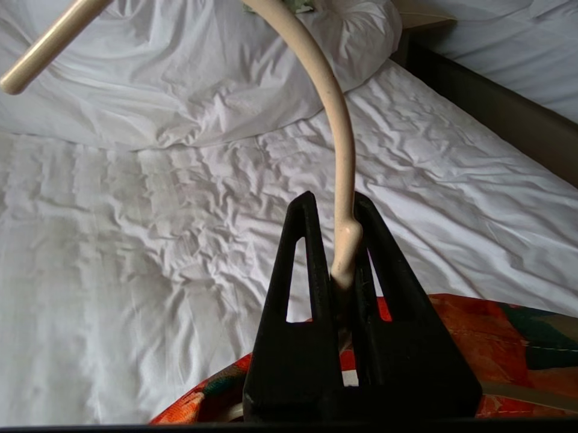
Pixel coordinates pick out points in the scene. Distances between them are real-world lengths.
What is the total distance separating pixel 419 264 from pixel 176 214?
0.410 meters

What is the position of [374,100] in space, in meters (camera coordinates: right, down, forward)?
(0.195, -0.268, 0.895)

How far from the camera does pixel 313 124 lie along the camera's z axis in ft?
2.779

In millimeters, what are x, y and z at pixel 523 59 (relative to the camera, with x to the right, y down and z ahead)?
(805, -541, 1326)

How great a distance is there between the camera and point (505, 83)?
4.710 feet

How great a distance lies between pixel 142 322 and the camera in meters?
0.530

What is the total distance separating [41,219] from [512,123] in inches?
61.40

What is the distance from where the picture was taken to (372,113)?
0.855m

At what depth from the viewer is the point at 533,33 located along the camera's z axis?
125.7 centimetres

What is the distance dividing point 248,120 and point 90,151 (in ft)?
1.145

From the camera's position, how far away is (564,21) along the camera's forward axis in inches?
46.53

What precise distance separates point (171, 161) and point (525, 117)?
1.295 m

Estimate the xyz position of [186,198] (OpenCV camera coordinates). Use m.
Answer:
(-0.186, -0.032, 0.710)

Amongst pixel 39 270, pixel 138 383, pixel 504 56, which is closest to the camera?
pixel 138 383

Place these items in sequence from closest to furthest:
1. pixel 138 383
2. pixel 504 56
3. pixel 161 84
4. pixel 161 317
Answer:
pixel 138 383, pixel 161 317, pixel 161 84, pixel 504 56

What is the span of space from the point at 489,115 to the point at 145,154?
4.539ft

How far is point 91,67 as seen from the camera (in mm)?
779

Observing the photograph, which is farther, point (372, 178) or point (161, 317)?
point (372, 178)

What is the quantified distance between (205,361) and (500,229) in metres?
0.467

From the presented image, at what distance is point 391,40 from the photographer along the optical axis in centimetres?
100.8

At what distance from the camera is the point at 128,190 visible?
0.738 metres

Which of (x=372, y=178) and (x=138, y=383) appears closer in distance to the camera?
(x=138, y=383)

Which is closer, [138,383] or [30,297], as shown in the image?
[138,383]
